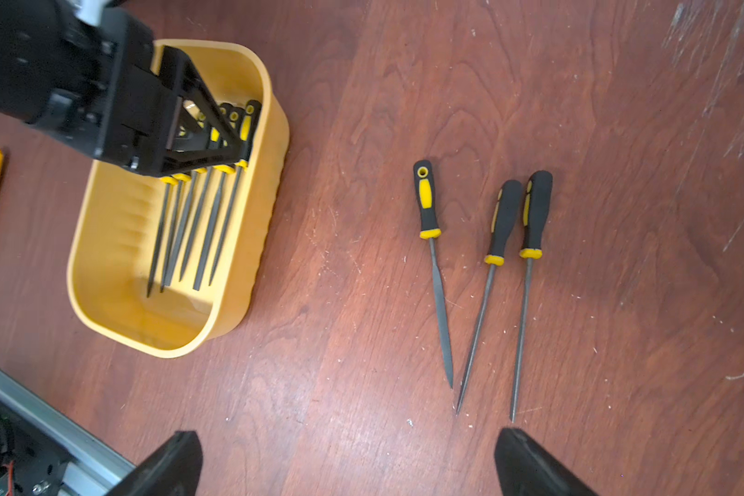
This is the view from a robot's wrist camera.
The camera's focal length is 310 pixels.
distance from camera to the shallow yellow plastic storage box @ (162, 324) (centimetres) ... 29.9
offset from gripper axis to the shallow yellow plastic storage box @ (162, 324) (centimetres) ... left: 18.2, then down: 8.7
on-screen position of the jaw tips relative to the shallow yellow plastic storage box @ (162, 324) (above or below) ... below
